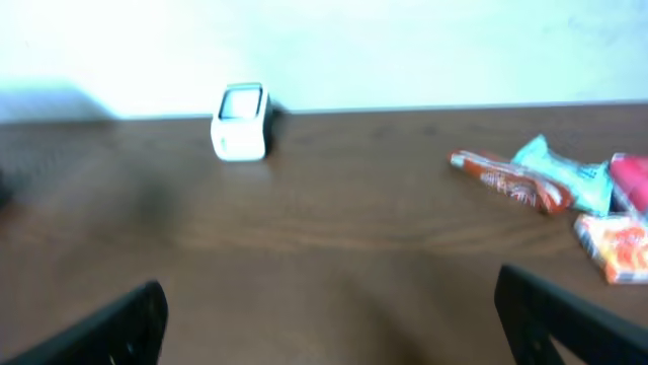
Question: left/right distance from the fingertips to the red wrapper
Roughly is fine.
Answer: For the red wrapper: 25 centimetres to the right.

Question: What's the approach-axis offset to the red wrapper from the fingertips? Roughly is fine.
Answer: The red wrapper is 32 centimetres ahead.

